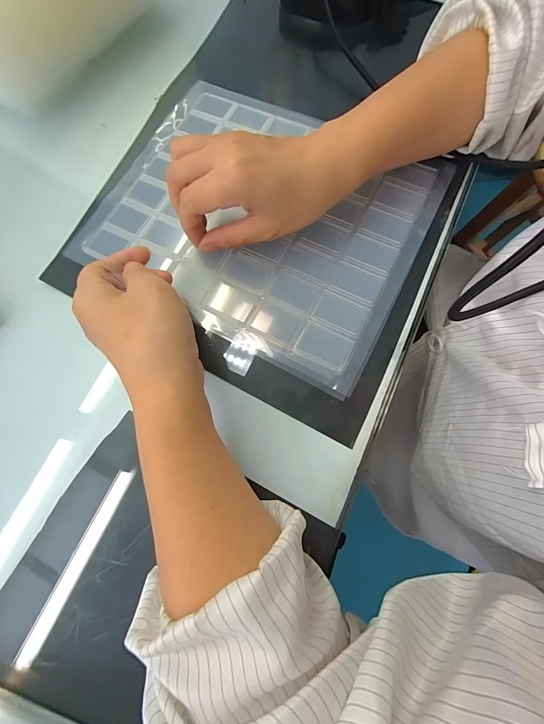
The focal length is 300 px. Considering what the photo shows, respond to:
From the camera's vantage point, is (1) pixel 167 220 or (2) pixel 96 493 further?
(2) pixel 96 493

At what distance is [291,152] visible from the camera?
0.198 meters

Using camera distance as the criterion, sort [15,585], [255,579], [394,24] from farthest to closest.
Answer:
1. [15,585]
2. [394,24]
3. [255,579]

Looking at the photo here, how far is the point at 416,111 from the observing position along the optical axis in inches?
8.26

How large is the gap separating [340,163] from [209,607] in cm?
26.8

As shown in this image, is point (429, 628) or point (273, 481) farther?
point (273, 481)

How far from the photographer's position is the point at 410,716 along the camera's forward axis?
0.130m

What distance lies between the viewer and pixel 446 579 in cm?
18.1

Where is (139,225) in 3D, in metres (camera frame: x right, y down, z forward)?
(-0.121, -0.126, 0.267)

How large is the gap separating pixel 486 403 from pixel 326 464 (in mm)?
118

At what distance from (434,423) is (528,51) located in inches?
11.14

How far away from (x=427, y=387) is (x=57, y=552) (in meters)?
1.033

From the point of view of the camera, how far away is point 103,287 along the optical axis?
0.178 meters

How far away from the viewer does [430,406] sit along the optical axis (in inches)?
11.03

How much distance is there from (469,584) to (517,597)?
0.039 m

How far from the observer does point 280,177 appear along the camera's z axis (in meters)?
0.194

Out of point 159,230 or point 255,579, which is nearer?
point 255,579

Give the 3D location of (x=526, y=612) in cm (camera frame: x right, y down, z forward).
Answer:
(11.2, 11.0, 13.4)

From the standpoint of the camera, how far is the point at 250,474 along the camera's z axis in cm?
22.0

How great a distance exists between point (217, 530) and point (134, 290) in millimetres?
140

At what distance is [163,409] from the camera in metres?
0.152

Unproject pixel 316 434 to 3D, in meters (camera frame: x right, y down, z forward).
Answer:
(0.034, 0.055, 0.225)

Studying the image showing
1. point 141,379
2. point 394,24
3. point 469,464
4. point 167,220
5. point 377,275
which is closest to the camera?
point 141,379
